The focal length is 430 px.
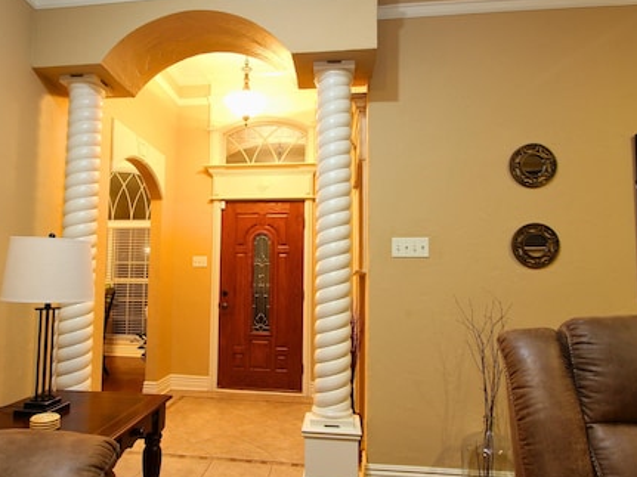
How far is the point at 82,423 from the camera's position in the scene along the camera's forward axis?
1535 millimetres

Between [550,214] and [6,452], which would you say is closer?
[6,452]

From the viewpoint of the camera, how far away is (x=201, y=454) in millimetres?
2761

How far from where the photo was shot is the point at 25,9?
7.72 ft

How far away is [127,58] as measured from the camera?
2534 mm

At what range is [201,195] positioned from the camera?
454 centimetres

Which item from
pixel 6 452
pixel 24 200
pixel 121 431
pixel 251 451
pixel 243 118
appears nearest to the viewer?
pixel 6 452

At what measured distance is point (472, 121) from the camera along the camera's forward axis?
8.49 feet

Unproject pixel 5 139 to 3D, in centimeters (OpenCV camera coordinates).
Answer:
(-166, -53, 213)

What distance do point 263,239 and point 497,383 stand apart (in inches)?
108

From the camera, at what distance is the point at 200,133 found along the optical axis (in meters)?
4.53

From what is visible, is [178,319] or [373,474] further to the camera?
[178,319]

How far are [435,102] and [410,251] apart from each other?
885mm

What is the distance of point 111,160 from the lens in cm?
325

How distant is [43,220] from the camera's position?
2.39 metres

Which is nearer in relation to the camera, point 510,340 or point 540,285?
point 510,340

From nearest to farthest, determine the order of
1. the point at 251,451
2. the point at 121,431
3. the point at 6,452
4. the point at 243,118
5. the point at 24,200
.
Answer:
the point at 6,452 → the point at 121,431 → the point at 24,200 → the point at 251,451 → the point at 243,118

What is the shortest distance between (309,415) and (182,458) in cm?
103

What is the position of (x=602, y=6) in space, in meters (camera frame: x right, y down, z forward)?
(1.58, -1.30, 2.64)

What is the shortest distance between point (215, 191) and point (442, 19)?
8.94 ft

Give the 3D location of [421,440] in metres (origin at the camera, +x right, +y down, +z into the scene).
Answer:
(0.57, 1.14, 2.41)

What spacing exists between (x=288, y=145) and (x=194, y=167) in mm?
1050

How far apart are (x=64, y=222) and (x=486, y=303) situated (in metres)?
2.46
